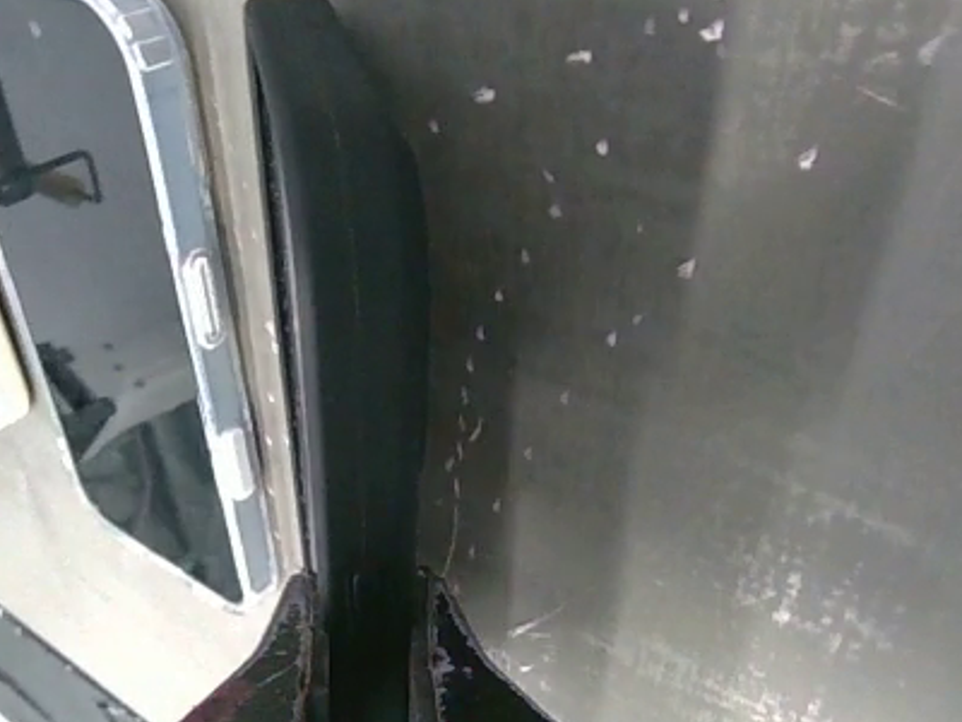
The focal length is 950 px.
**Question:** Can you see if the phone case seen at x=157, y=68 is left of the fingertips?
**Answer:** yes

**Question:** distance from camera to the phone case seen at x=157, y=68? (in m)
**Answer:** 0.155

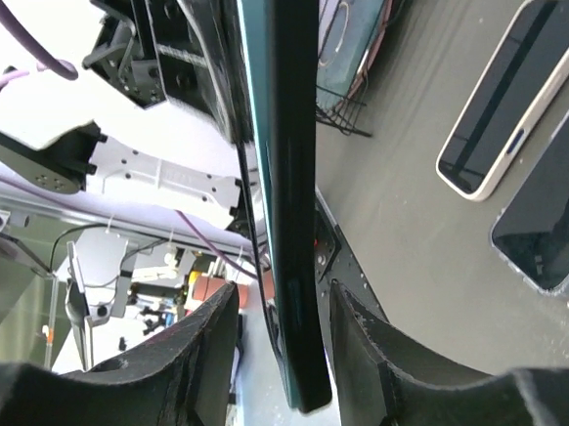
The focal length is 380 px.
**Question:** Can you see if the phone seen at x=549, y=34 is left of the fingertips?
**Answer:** no

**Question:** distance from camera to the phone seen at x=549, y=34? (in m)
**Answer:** 0.266

